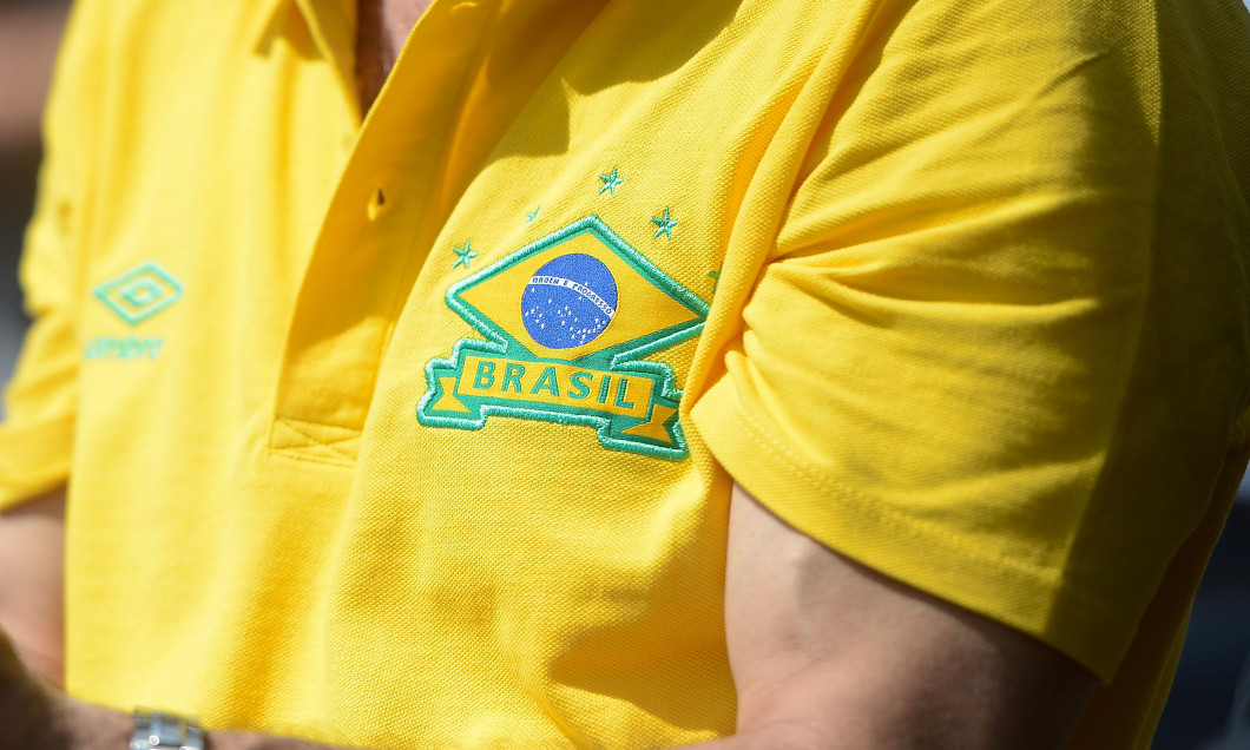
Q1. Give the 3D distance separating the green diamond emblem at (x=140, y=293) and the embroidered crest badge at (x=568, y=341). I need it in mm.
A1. About 246 mm.

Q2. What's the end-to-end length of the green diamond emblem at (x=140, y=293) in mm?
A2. About 37 mm.

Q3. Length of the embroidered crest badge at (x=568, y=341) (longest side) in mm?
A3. About 101 mm.

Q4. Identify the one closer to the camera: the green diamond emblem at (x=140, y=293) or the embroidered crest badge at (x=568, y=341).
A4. The embroidered crest badge.

